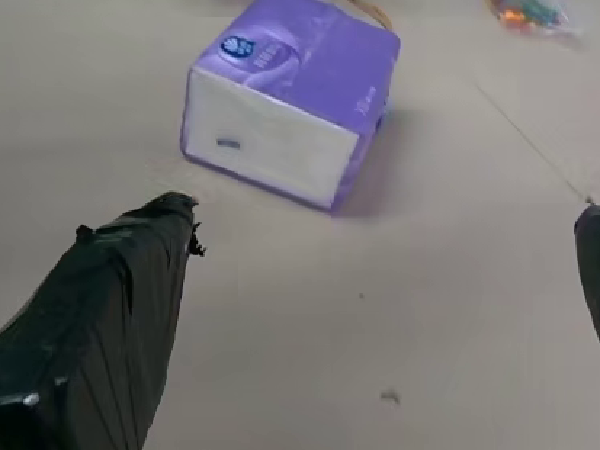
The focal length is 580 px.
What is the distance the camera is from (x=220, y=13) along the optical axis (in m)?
0.406

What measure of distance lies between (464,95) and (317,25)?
0.140 meters

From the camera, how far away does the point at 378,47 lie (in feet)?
1.030

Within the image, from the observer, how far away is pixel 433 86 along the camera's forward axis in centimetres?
39.6

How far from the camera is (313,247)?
10.78 inches

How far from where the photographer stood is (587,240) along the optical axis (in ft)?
0.312

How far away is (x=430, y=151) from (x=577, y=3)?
36.9cm

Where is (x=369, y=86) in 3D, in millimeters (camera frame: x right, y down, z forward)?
(36, -70, 286)

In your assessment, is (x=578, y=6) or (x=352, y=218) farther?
(x=578, y=6)

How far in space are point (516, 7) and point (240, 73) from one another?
1.167ft

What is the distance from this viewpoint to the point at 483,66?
0.436m

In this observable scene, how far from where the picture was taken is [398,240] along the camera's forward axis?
287 millimetres

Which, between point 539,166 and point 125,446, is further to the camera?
point 539,166

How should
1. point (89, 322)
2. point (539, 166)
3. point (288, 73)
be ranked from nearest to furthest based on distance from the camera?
point (89, 322)
point (288, 73)
point (539, 166)

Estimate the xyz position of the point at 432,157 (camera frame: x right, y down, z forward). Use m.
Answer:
(0.079, -0.040, 0.339)

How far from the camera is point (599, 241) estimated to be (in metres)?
0.091

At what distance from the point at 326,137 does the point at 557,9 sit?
1.314 feet

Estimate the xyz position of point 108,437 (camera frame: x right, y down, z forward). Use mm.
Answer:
(-22, 25, 70)

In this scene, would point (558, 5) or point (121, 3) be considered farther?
point (558, 5)

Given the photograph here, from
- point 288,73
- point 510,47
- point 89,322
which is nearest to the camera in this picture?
point 89,322

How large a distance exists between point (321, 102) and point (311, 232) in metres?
0.063

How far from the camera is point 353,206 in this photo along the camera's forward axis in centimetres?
29.8

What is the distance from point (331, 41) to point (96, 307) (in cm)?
26.4
